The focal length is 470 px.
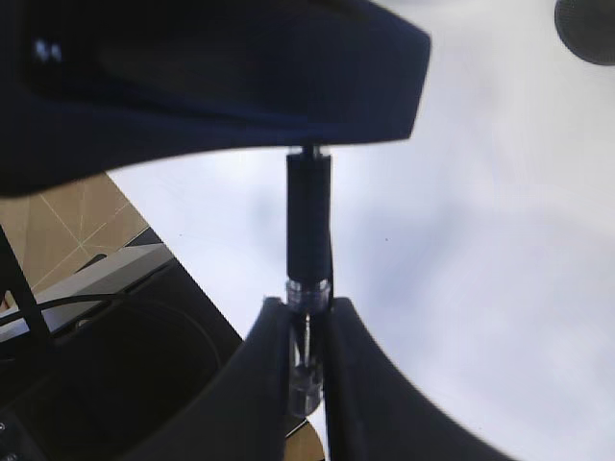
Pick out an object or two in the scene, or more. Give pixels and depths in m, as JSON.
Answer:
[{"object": "pen", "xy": [309, 220], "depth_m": 0.101}]

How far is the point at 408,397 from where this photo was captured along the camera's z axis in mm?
75

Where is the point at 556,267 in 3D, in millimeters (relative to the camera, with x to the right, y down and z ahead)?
(187, 42, 360)

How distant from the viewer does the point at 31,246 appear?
1286mm

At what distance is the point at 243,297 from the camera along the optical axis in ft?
1.26

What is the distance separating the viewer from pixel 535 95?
37.1 centimetres

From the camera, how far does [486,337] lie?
36.2cm

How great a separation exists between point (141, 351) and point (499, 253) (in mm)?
474

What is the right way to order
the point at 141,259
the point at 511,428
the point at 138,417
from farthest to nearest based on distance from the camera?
the point at 141,259
the point at 138,417
the point at 511,428

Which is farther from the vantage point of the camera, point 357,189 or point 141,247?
point 141,247

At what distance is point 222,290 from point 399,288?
0.14 m

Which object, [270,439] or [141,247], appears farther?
[141,247]

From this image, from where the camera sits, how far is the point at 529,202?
1.199 feet

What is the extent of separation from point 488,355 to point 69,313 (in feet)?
1.85

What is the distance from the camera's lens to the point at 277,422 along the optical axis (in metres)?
0.07

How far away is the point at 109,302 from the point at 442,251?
52.1 cm

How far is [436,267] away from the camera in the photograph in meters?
0.37

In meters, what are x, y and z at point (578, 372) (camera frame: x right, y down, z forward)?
(0.200, 0.119, 0.354)
